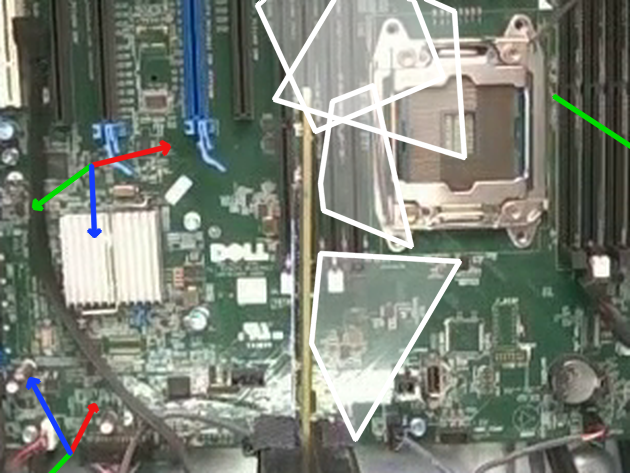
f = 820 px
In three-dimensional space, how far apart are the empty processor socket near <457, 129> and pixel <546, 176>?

4.6 centimeters

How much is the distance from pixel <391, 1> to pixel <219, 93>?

8.6 centimeters

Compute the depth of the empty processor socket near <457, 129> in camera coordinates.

36.4 centimeters

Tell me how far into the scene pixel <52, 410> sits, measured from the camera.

38.4 centimeters

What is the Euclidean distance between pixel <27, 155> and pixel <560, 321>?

25.3 centimeters

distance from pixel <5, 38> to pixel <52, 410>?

17.4 centimeters

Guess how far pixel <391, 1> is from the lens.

35.7 centimeters

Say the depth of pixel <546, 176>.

37.0 centimeters

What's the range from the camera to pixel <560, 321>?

38.2 centimeters

